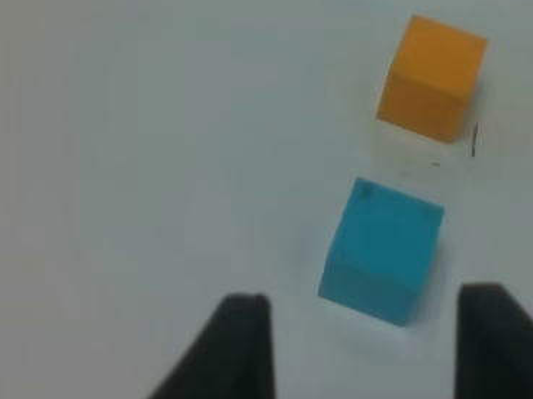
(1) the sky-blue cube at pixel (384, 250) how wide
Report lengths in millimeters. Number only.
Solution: 41
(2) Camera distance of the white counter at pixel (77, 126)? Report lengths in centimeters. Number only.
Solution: 42.2
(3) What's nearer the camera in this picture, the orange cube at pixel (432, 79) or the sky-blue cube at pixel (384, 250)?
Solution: sky-blue cube
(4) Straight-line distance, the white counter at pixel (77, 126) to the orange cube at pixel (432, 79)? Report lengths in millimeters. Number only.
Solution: 170
